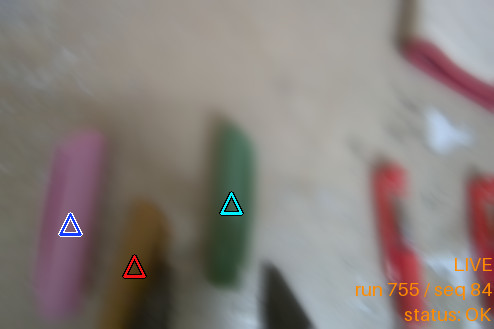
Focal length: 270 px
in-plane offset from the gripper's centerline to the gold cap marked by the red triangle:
Left by 28 millimeters / up by 6 millimeters
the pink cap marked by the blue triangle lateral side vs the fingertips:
Left
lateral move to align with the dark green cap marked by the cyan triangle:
Right by 6 millimeters
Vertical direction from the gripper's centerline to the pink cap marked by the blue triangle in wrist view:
Up
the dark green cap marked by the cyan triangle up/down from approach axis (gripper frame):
Up by 17 millimeters
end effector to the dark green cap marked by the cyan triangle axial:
20 millimeters
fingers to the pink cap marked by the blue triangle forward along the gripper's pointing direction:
7 millimeters
